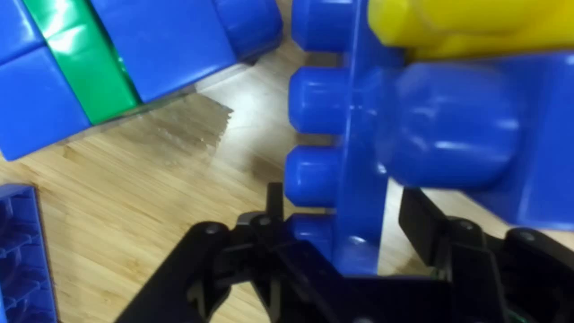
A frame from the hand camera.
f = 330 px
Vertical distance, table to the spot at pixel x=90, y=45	6.1 cm
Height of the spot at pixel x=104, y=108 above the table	6.1 cm
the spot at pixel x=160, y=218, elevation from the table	0.0 cm
